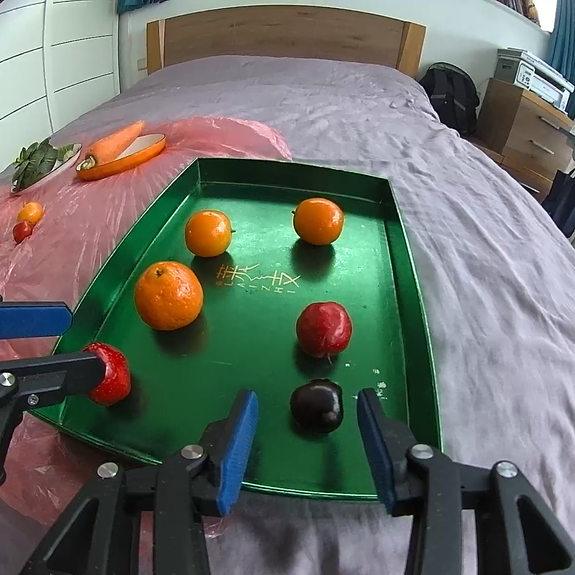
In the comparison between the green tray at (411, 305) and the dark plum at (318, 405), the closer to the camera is the dark plum.
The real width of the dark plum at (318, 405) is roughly 3 cm.
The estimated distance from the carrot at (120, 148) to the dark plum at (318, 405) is 53 cm.
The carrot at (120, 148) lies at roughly 37 cm from the camera.
